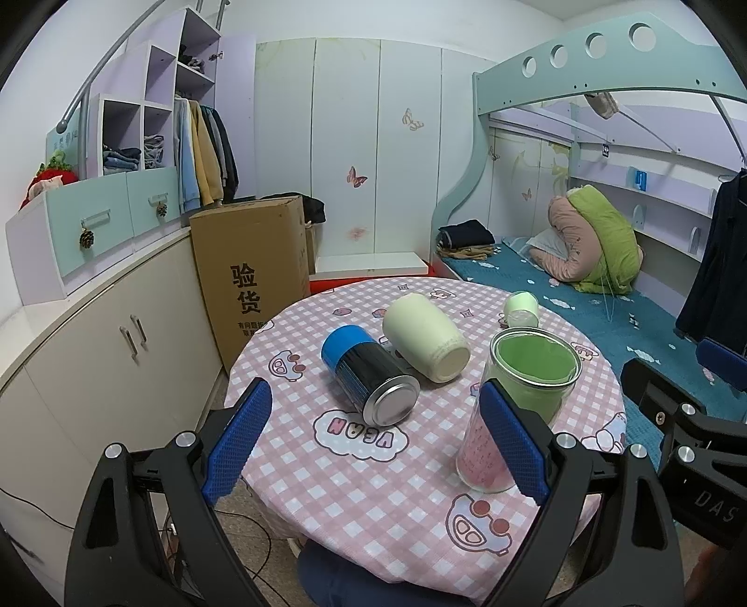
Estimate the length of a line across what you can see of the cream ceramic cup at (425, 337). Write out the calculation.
Actual size ~ 12.3 cm
Edges: (392, 303), (460, 373)
Apparent size = sqrt((460 - 392)**2 + (373 - 303)**2) = 98 px
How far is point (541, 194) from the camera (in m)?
1.779
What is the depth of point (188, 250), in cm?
99.0
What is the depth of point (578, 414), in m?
0.263
